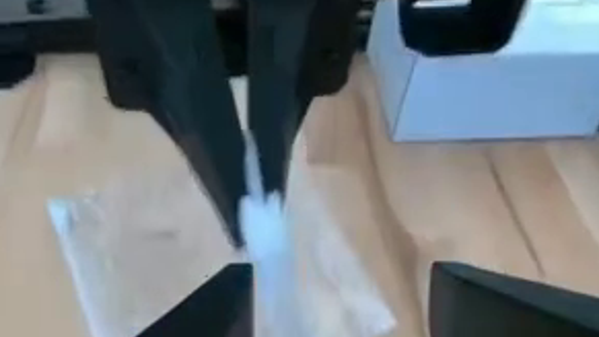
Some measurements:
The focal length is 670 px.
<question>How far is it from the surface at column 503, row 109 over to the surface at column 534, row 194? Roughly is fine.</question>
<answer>roughly 6 centimetres</answer>
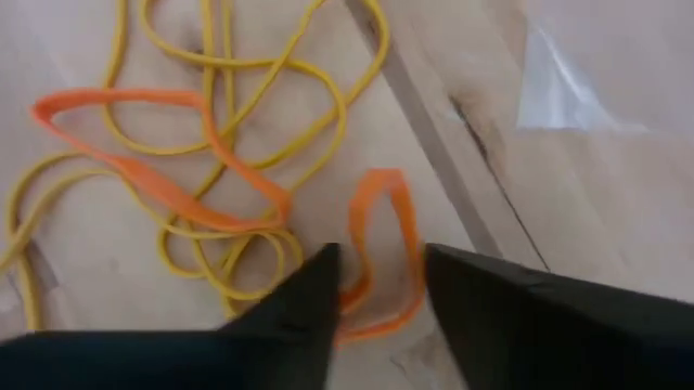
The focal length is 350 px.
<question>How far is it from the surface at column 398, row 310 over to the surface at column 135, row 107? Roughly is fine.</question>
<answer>roughly 10 centimetres</answer>
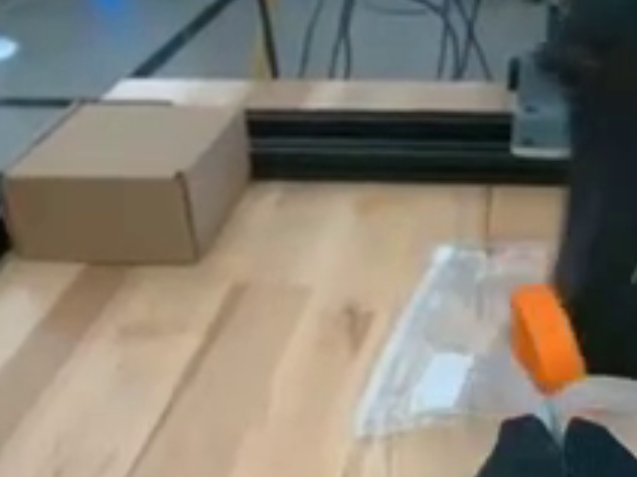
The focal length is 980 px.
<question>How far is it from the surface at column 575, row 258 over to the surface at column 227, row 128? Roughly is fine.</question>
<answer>roughly 44 centimetres</answer>
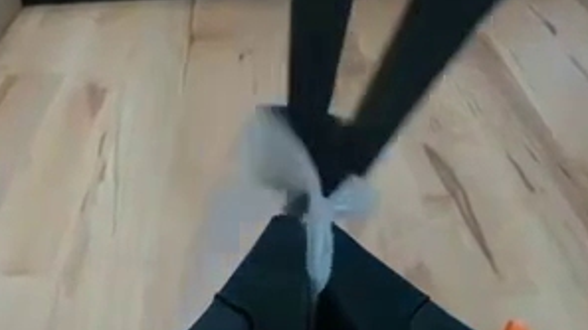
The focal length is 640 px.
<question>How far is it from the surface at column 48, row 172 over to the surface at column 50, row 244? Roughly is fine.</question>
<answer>roughly 6 centimetres</answer>
